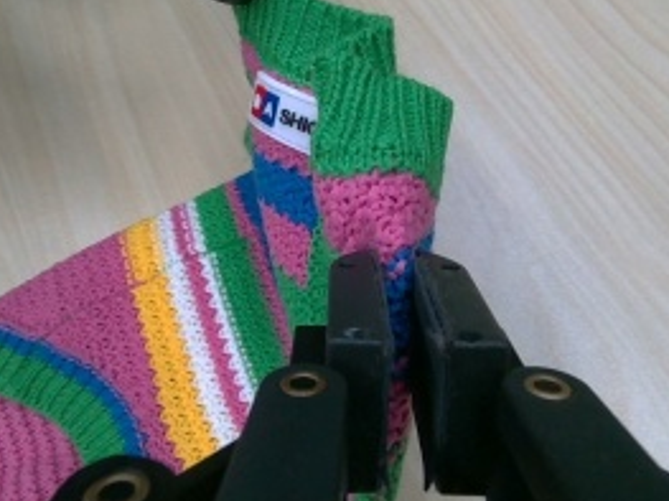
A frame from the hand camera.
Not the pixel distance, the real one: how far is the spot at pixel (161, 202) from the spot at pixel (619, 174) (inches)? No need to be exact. About 7 in apart.
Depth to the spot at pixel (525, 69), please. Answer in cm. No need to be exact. 24 cm or so.
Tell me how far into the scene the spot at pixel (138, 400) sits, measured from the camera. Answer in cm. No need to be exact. It's roughly 20 cm from the lens.
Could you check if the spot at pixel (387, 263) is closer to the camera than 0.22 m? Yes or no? yes
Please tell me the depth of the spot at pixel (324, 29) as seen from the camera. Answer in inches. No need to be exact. That's 5 in.
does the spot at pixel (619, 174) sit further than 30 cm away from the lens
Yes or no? no
